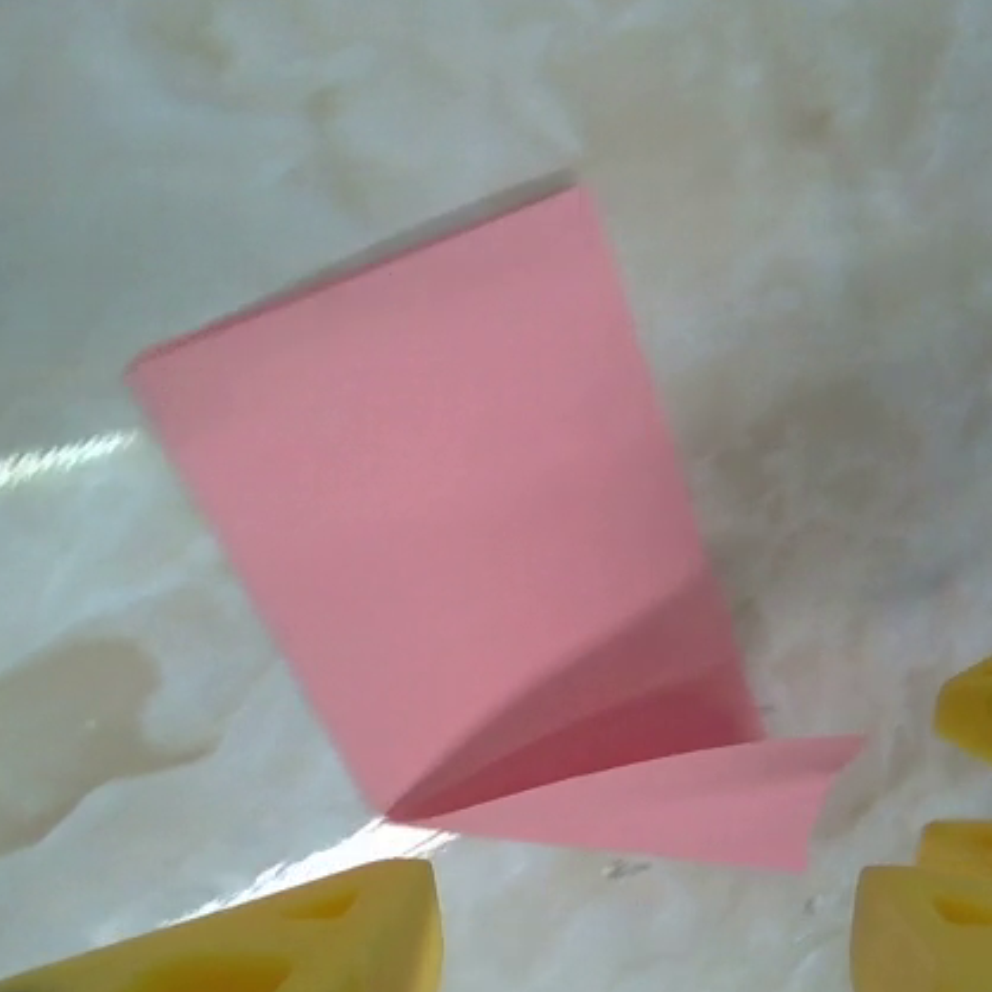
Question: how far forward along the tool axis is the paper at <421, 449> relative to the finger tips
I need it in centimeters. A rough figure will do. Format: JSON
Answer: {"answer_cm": 10}

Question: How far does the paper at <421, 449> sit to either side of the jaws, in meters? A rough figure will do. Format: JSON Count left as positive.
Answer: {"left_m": 0.04}

